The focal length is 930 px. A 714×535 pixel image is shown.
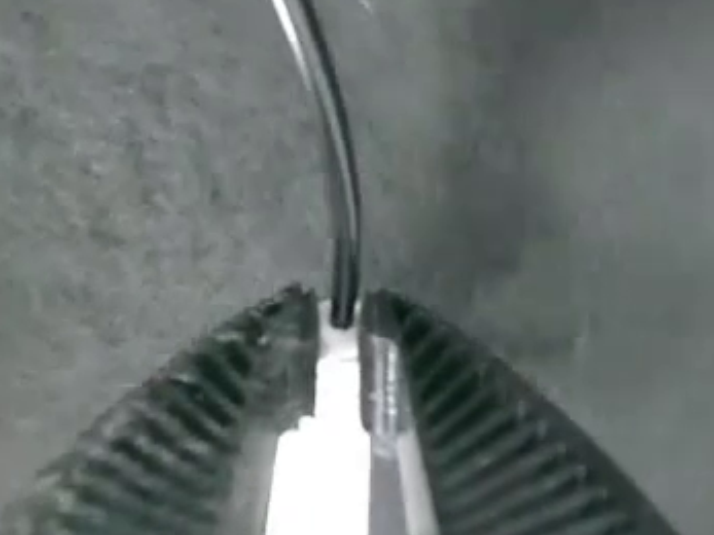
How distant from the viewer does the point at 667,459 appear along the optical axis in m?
0.201

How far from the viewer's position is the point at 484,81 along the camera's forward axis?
15.1cm

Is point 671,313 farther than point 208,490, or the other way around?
point 671,313

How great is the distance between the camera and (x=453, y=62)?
14.9 centimetres

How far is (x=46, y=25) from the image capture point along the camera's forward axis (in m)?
0.151

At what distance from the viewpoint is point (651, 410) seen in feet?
0.631

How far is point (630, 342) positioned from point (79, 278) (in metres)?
0.107

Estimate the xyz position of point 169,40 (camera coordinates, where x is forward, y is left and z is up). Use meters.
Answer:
(0.151, 0.030, 0.037)

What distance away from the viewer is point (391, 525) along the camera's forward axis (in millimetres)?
218

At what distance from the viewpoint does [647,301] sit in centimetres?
17.6

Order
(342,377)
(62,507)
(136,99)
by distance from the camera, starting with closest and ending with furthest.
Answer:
(62,507) → (342,377) → (136,99)

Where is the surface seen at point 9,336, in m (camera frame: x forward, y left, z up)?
(0.192, 0.069, -0.013)

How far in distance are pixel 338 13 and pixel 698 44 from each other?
57 millimetres

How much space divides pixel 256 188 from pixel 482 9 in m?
0.051

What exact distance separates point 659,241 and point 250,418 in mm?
93

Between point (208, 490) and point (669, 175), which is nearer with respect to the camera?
point (208, 490)

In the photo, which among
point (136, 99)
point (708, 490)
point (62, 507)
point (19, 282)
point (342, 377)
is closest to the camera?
point (62, 507)

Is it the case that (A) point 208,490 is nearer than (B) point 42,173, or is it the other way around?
(A) point 208,490

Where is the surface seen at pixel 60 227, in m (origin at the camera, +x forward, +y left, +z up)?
(0.174, 0.054, 0.008)

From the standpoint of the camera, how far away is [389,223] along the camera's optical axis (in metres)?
0.169

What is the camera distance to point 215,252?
0.576 feet
